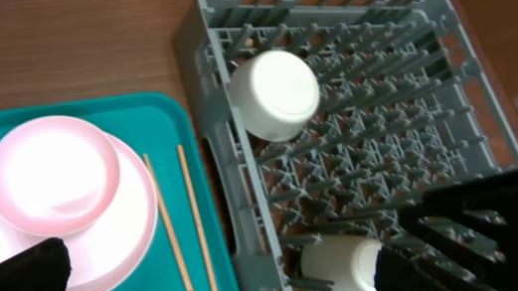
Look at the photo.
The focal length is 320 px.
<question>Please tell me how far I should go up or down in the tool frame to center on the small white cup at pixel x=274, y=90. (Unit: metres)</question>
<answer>0.041 metres down</answer>
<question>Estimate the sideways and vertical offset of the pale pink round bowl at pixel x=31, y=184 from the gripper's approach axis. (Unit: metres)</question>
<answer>0.204 metres to the left, 0.118 metres down</answer>
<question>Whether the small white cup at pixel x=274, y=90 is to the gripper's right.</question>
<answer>yep</answer>
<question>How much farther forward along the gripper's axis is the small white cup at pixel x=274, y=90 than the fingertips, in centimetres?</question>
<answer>29.7 centimetres</answer>
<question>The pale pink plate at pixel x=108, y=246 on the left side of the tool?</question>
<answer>yep</answer>
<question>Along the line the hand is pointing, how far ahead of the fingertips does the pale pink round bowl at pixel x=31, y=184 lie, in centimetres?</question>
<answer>21.6 centimetres</answer>
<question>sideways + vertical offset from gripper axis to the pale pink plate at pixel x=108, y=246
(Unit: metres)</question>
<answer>0.126 metres to the left, 0.186 metres down</answer>
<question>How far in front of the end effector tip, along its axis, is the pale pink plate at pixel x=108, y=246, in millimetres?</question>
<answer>195 millimetres</answer>
